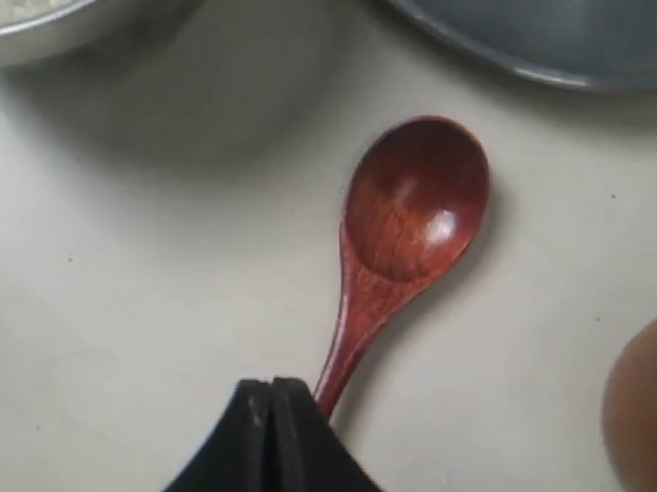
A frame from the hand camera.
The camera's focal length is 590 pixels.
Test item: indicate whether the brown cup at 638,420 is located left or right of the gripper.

right

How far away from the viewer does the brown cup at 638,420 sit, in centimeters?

14.2 centimeters

